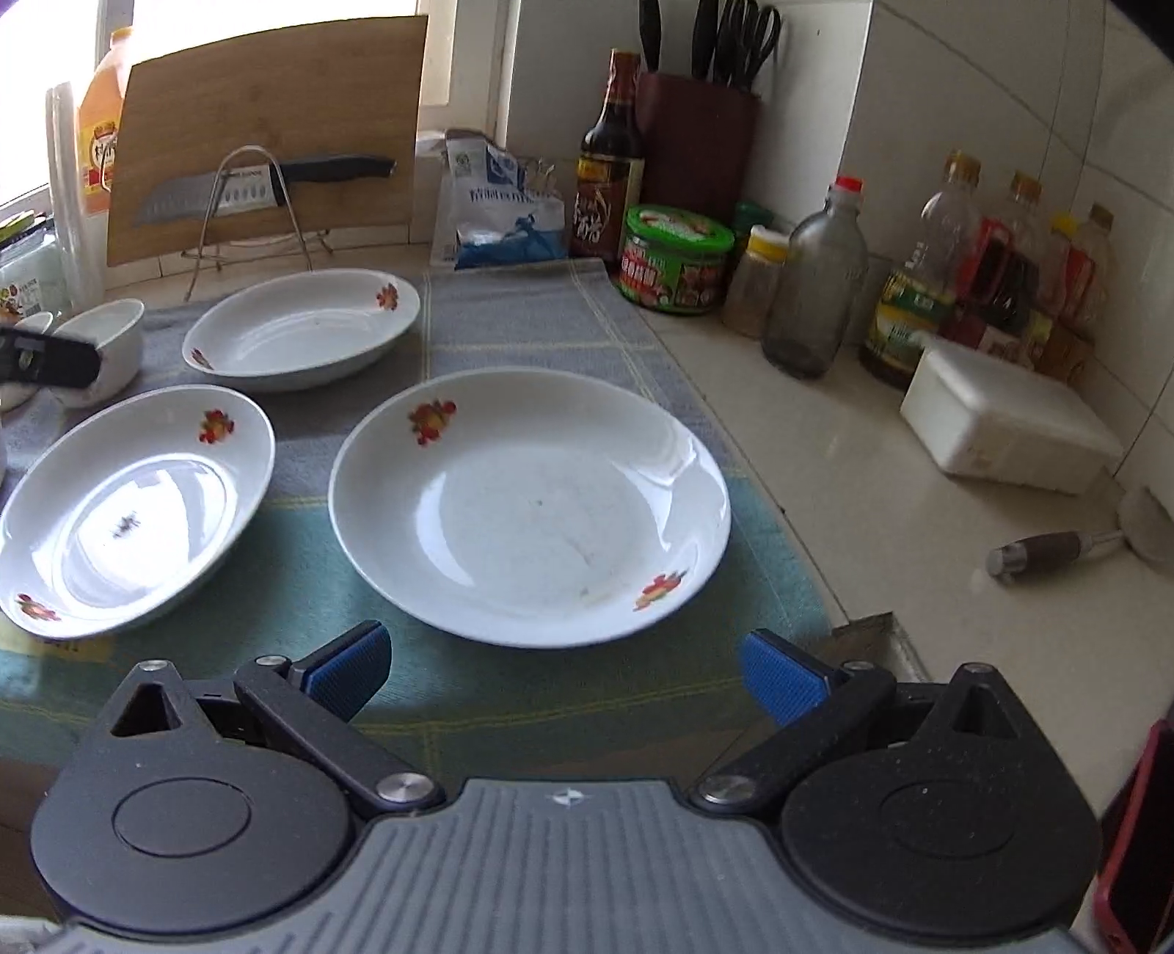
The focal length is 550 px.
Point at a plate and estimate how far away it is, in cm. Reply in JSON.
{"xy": [527, 508], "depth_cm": 26.8}
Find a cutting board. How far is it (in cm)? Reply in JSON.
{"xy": [336, 87], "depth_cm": 40.1}
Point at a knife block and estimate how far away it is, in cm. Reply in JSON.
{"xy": [698, 127], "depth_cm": 45.3}
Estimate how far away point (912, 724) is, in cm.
7.6
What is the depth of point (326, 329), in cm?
38.8
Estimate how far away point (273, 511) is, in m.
0.252
